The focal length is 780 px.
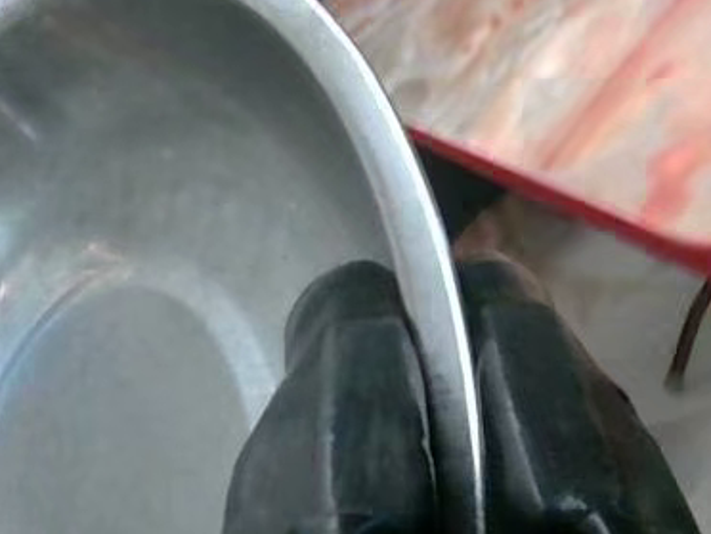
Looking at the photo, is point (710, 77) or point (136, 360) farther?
point (710, 77)

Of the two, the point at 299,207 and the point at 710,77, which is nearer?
the point at 299,207

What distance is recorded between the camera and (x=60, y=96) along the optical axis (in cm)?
16.7

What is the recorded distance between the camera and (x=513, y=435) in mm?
61

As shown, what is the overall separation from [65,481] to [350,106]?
0.105 metres

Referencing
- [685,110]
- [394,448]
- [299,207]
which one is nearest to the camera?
[394,448]

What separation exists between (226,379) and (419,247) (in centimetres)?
6.5

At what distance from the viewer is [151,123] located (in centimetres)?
15.5

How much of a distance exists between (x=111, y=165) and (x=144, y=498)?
0.230 ft

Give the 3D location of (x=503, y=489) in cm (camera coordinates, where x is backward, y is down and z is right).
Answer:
(-6.1, 1.8, 1.2)

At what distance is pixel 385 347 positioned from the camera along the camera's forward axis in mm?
68

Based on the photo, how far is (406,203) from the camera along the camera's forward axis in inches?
3.13

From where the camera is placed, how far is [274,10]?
0.105 meters

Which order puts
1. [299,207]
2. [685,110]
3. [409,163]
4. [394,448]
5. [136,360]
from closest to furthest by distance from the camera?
[394,448] < [409,163] < [299,207] < [136,360] < [685,110]

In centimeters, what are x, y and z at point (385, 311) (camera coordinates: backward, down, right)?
(-7.5, 0.4, 0.3)

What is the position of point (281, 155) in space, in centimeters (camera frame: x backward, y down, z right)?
(-12.9, -1.8, -1.2)

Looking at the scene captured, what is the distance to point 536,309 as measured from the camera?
0.073m

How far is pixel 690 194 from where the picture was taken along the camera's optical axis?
219 millimetres

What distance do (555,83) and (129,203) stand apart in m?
0.225

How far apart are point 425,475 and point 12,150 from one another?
0.497 feet

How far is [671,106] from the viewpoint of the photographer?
25.4 cm

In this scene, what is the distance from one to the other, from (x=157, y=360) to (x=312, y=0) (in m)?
0.075
